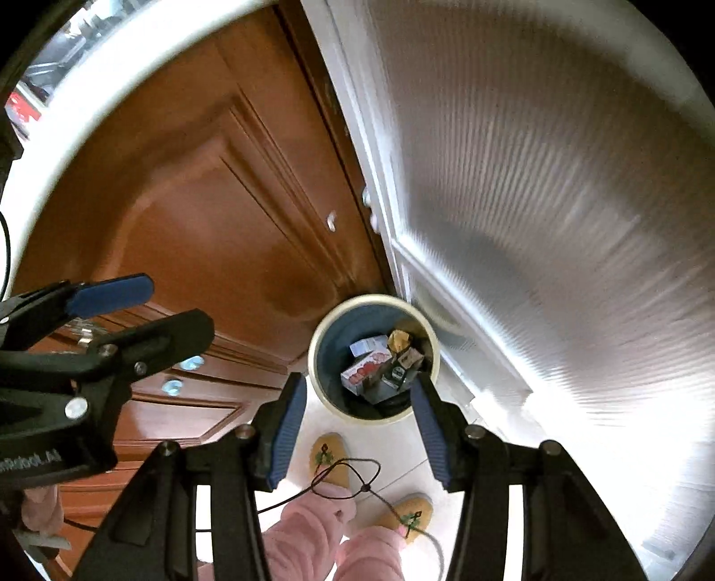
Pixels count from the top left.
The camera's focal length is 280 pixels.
1. Point (390, 355) is how far from the camera?
[a] 29.3cm
[b] 62.8cm
[c] 134.8cm
b
2. Can you tell if point (221, 152) is more than 10cm away from the camera?
[a] Yes
[b] No
a
3. Point (353, 380) is less than 130cm from camera, true?
[a] Yes
[b] No
a
